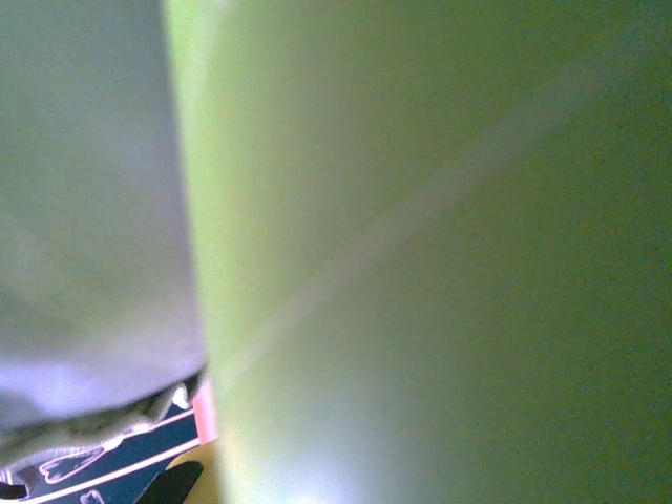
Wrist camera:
### i need the depth for the point at x=159, y=438
Use mm. Leave out the unit.
714

### From the camera's point of view, is the point at x=485, y=455 more than 74 mm away? Answer yes or no.
No.

### Please tell me the depth of the point at x=517, y=464 as seen from the camera. Use mm. Leave out the unit.
51

### Could you work out the distance between the point at x=517, y=464 and the point at x=159, y=438 in mm? Leave out the unit.
795

